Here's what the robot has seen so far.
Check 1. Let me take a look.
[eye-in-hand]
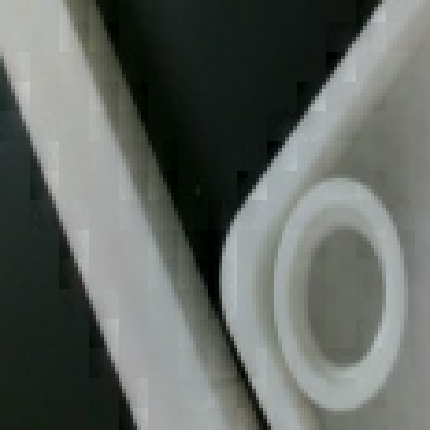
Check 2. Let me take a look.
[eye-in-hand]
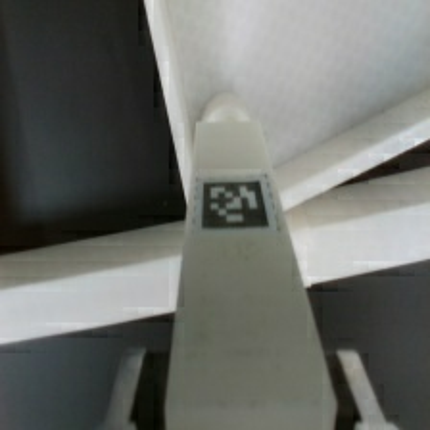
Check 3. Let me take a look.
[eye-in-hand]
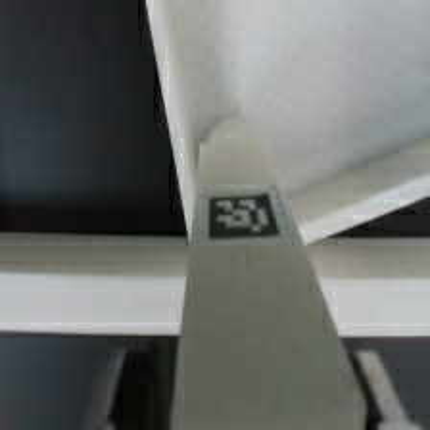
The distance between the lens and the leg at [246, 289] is 7.1cm.
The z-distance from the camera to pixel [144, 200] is 18.3cm.
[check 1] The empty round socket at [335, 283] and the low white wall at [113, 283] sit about 6.3cm from each other.
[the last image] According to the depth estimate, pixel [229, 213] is 9.7cm from the camera.
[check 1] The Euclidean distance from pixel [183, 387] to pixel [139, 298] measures 1.8cm.
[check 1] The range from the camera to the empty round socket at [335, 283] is 16.9cm.
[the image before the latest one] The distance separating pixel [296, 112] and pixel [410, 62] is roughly 6.7cm.
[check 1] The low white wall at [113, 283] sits 16.3cm from the camera.
